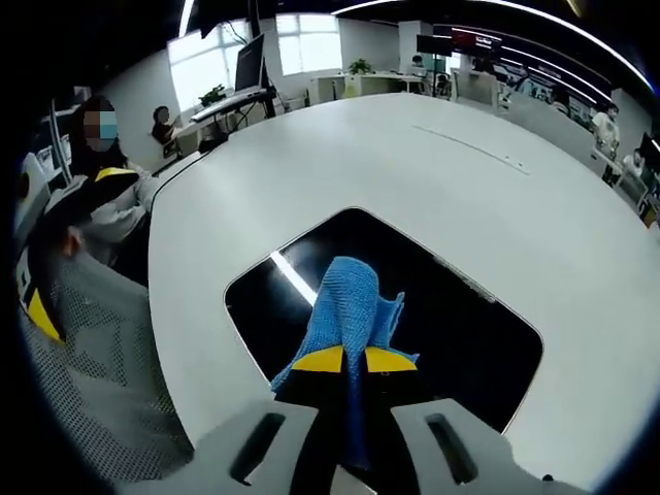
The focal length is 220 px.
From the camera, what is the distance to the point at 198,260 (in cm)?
19.5

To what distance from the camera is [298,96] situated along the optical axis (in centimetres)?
391.0

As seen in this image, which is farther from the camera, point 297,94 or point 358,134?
point 297,94

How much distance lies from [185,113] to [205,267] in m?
2.60

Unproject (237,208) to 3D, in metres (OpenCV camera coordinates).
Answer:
(-0.130, -0.053, 0.247)

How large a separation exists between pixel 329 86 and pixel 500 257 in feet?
16.29

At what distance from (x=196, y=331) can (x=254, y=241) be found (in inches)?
4.05

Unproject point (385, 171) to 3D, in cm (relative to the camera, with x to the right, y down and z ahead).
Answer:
(5.8, -10.7, 27.4)

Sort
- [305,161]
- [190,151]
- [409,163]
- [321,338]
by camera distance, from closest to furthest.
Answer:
[321,338], [409,163], [305,161], [190,151]

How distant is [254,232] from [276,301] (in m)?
0.09

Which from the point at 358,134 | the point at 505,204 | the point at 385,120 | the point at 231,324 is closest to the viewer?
the point at 231,324

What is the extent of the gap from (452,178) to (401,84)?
4388 mm

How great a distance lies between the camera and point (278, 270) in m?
0.17

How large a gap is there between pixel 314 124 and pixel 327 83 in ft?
14.72

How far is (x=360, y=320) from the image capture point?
0.363 ft

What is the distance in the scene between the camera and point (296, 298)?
0.15 m

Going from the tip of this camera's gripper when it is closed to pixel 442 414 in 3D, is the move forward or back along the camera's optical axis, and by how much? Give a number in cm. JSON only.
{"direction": "back", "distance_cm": 8.1}

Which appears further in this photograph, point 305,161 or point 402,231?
point 305,161

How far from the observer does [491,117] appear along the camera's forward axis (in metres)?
0.59

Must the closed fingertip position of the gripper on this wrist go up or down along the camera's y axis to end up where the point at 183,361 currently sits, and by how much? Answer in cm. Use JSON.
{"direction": "down", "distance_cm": 3.3}

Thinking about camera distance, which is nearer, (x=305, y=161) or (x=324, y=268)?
(x=324, y=268)

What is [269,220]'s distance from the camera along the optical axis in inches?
8.82

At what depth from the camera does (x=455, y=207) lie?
0.702ft

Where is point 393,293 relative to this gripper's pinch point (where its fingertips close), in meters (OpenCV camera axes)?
(0.025, -0.026, 0.020)

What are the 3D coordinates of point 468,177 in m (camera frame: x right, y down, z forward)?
(0.180, -0.104, 0.259)

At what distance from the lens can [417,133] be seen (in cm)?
39.0

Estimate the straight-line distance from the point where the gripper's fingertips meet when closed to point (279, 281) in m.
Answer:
0.08
